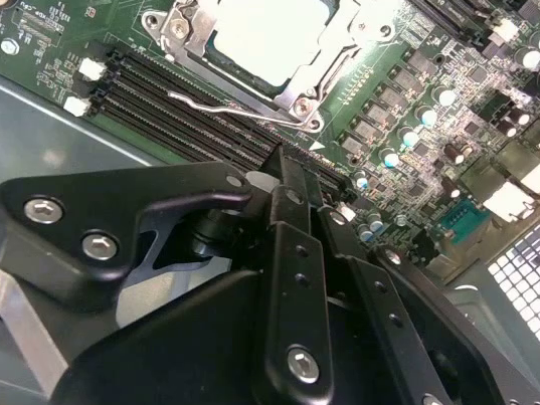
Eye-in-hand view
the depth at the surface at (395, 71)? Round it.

20 cm

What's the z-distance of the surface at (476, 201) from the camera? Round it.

24 cm

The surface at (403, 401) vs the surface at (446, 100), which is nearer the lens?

the surface at (403, 401)

